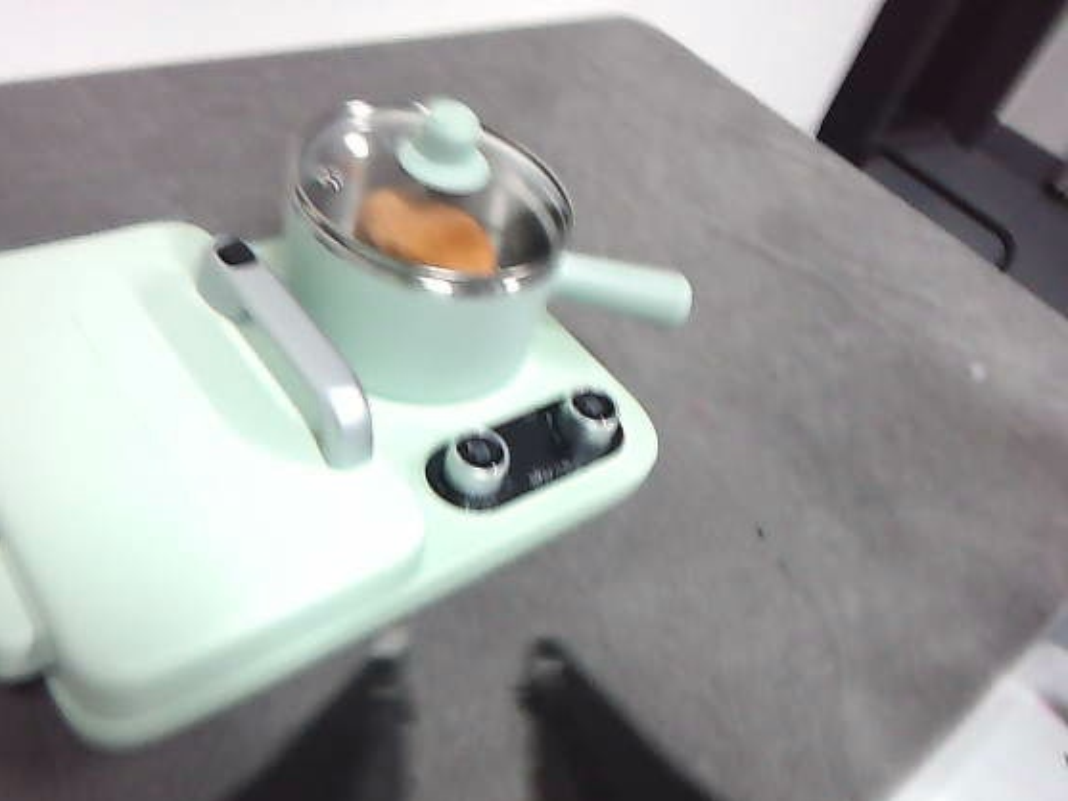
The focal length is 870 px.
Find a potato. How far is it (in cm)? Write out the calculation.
Location: (426, 230)
Edges: (358, 212), (498, 253)
Apparent size = √((498 - 358)² + (253 - 212)²) = 146 px
Physical size ≈ 7.6 cm
Distance = focal length · physical size / apparent size = 870 · 7.6 / 146 = 45.3 cm
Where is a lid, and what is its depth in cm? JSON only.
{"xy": [449, 138], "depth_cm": 44.1}
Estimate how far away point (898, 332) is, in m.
0.764
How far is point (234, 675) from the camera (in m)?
0.363
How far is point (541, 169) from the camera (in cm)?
50.7
